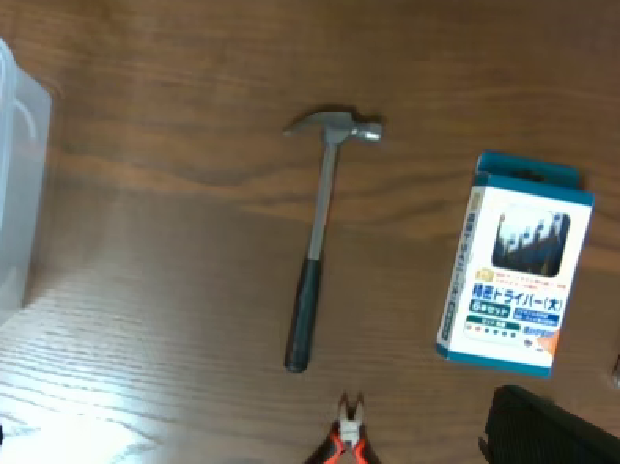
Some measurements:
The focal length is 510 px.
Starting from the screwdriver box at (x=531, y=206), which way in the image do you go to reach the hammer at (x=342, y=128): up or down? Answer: Up
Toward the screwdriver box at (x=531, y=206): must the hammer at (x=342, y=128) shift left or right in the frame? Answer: Right
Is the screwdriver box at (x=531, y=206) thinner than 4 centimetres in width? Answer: Nope
